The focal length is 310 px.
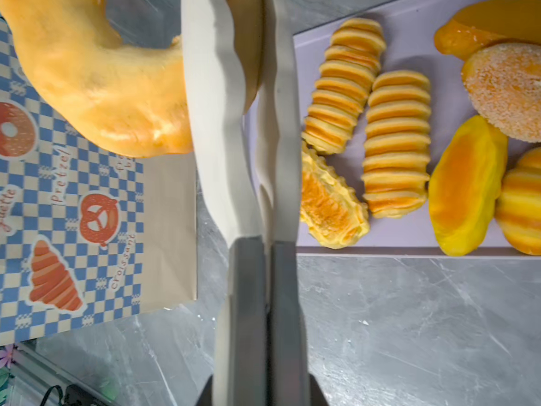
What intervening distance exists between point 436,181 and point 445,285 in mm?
102

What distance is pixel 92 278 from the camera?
31.0 centimetres

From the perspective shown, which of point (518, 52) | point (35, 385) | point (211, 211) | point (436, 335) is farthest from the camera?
point (35, 385)

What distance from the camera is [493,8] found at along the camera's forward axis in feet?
0.94

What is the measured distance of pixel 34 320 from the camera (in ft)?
0.88

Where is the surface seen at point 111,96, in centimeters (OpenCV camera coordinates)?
(-5.5, -3.4, 10.6)

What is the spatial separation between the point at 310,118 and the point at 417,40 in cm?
14.2

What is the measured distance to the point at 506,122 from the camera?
0.875ft

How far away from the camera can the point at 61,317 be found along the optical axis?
286 millimetres

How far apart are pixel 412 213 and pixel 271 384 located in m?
0.32

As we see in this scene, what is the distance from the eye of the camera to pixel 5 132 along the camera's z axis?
25.7cm

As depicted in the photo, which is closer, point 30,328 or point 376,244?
point 30,328

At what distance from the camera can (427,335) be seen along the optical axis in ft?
1.07

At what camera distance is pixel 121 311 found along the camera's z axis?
0.34 metres

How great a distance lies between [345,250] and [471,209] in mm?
135

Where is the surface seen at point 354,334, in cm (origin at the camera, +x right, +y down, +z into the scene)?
(9.7, 14.2, 35.7)

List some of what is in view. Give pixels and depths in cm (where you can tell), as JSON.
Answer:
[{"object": "ring doughnut", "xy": [84, 66]}, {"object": "seeded bun", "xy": [530, 91], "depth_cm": 24.8}]

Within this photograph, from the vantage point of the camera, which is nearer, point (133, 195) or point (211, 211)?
point (211, 211)
